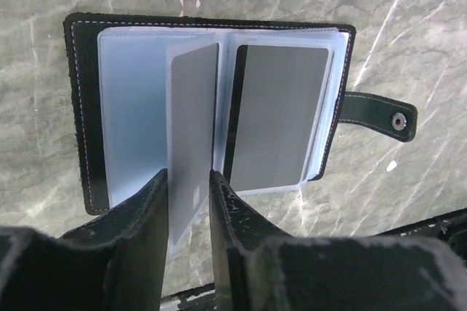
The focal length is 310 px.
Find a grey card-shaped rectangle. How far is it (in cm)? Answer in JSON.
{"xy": [284, 68], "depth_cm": 16.5}
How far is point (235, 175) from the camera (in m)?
0.184
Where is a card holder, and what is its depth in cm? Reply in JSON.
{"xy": [239, 117], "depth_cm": 16.9}
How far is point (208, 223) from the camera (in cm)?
21.1
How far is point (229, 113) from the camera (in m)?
0.165
